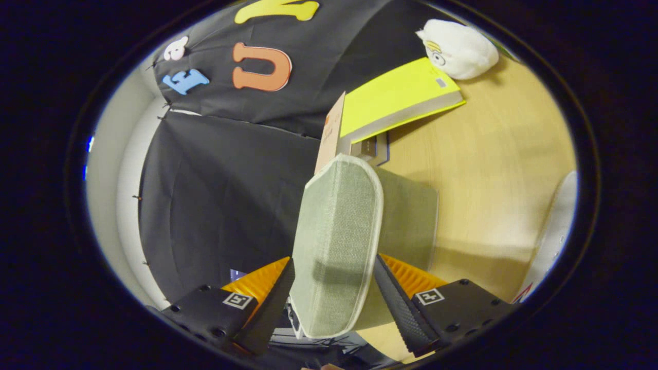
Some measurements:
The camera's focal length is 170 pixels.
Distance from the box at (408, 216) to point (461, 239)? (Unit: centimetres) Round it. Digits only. 9
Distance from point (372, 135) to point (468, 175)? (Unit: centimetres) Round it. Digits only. 21
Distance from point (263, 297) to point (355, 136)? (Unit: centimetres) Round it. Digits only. 34
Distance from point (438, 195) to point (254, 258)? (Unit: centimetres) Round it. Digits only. 104
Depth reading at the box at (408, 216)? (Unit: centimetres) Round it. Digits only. 18
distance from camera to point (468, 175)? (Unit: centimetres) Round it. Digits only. 17
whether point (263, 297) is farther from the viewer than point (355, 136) No
